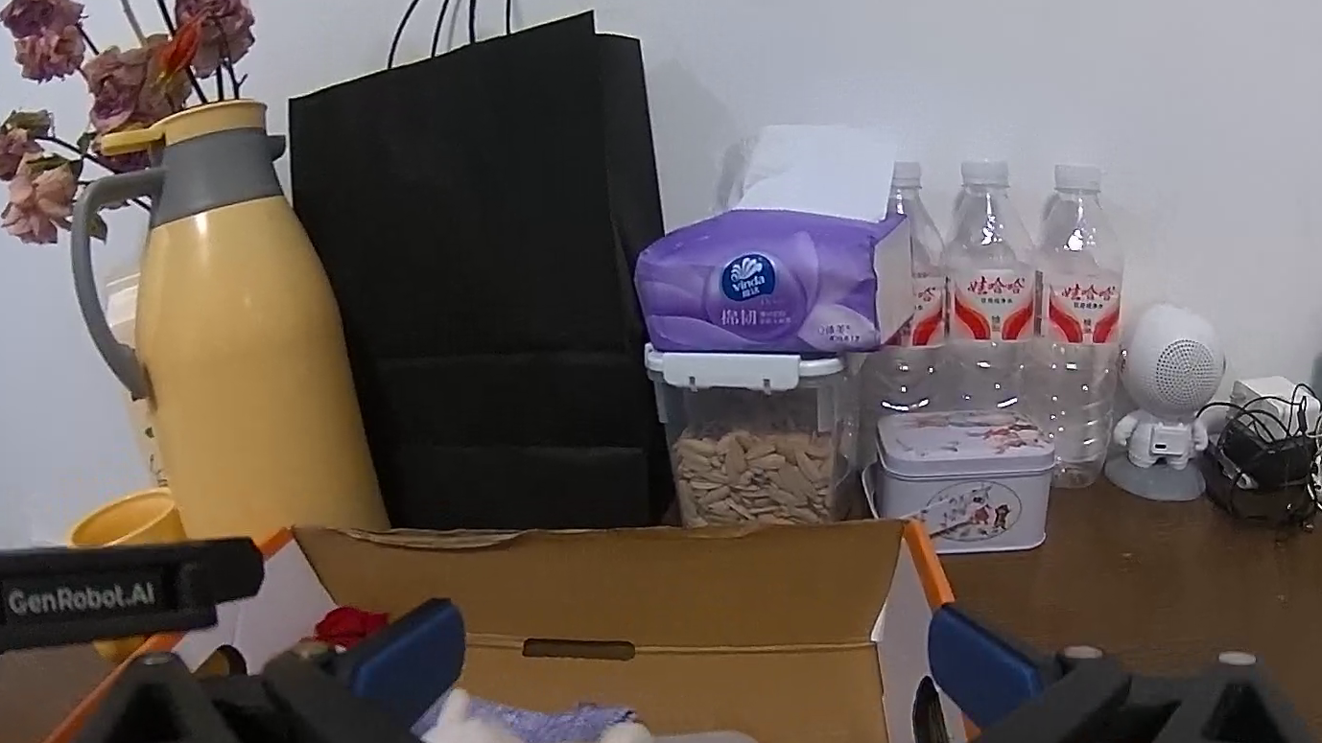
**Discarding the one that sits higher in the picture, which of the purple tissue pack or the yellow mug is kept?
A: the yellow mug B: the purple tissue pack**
A

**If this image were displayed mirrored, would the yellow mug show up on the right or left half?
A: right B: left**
A

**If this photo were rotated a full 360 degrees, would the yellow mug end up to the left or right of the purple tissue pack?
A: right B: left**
B

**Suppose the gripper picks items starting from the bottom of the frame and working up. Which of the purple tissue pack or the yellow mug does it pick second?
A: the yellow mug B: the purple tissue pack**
B

